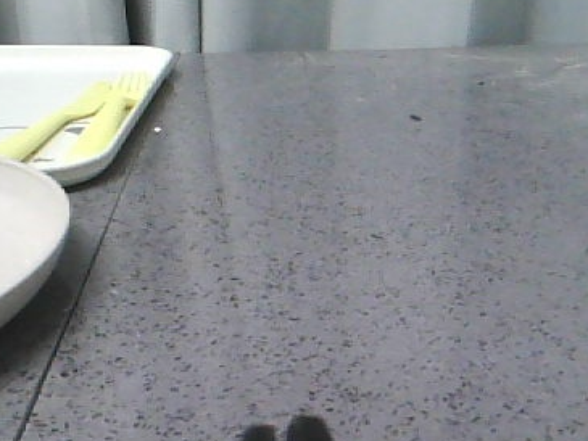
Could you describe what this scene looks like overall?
A grey, dark-speckled surface fills most of the view, with pale vertical folds or panels behind it. On the left are a white tray holding yellow utensils and part of a rounded white dish. Most of the surface is otherwise empty.
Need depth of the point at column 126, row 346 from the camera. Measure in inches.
10.9
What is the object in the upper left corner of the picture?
It is a white tray with rounded corners.
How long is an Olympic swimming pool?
50 metres
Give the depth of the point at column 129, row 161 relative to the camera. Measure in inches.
17.4
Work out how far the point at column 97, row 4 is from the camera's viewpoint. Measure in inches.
26.2
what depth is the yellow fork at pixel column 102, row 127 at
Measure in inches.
18.1
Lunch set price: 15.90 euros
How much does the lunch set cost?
15.90 euros
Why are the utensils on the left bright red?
They aren't red; the utensils are pale yellow.
